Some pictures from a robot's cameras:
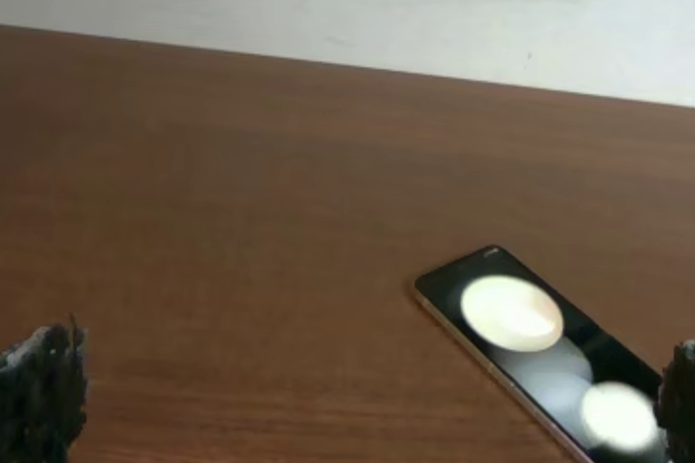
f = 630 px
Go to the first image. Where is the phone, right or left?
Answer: Right.
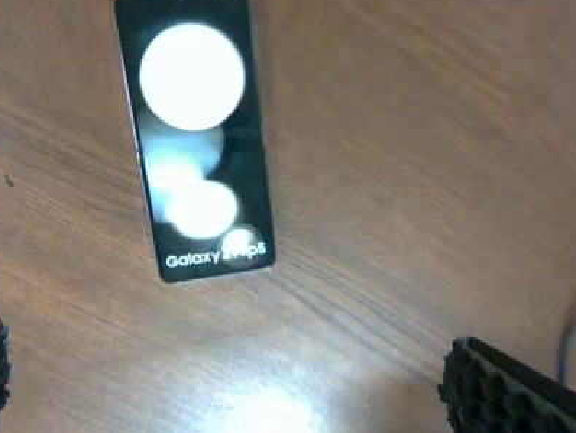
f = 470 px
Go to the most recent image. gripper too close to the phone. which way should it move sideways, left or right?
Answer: Right.
